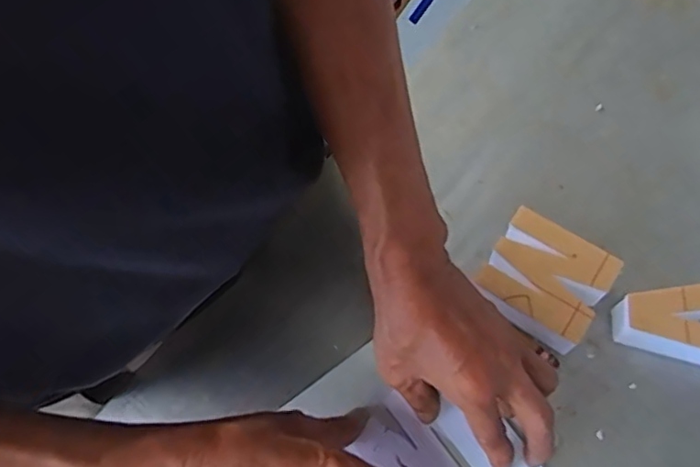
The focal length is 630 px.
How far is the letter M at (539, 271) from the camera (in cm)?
46.3
